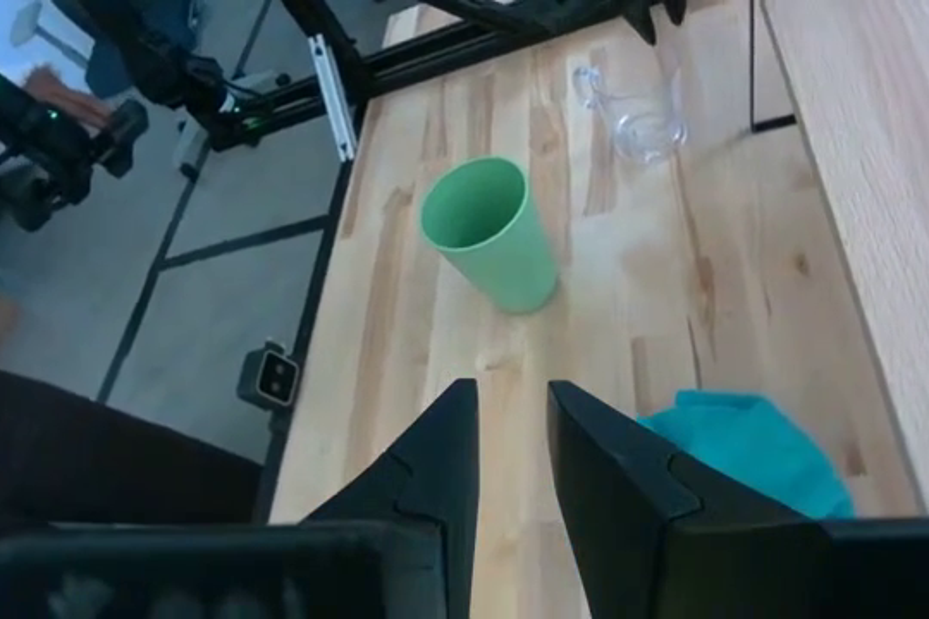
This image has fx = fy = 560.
How much lateral travel brings the tool tip in line with the teal cloth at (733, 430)? Answer in a sentence.

The left-right offset of the teal cloth with respect to the end effector is 141mm to the right.

How much lateral travel brings the tool tip in line with the green cup? Answer in a sentence.

The left-right offset of the green cup with respect to the end effector is 4mm to the left.

how much further forward from the fingertips to the green cup
Answer in a sentence.

The approach depth from the fingertips to the green cup is about 363mm.

What is the depth gap between the gripper fingertips and the teal cloth, along the approach direction only? Answer in a sentence.

The axial distance from the jaws to the teal cloth is 182mm.

